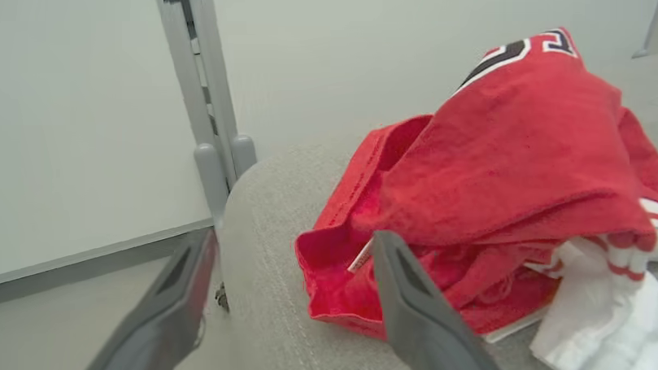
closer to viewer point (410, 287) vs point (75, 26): Point (410, 287).
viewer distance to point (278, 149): 75.8 cm.
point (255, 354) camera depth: 27.9 cm.
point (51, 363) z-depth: 58.4 cm.
